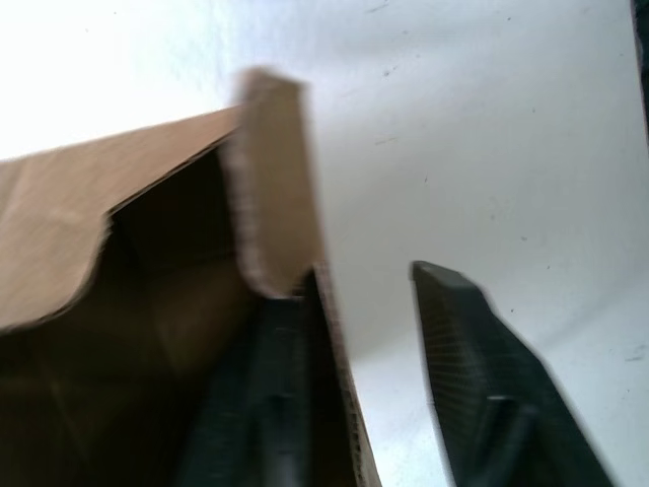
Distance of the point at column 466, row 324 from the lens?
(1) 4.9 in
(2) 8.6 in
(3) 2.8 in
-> 3
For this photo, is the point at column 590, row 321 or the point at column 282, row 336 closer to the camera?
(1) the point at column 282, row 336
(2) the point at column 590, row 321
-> 1
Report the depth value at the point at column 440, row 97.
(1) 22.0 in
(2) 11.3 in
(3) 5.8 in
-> 3
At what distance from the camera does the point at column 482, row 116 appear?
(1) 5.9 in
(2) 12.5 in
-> 1
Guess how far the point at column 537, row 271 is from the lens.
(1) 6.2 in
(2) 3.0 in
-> 1
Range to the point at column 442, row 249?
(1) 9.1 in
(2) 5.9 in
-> 2
